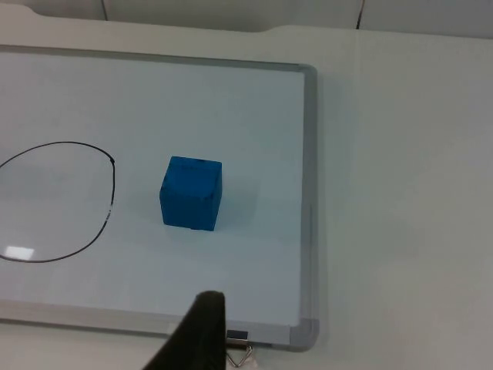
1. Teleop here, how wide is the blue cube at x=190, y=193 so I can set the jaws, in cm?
About 5.8 centimetres.
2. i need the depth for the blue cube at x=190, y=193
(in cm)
About 41.8 centimetres.
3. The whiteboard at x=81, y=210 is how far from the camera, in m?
About 0.469 metres.
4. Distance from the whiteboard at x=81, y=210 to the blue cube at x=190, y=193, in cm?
About 12.7 centimetres.
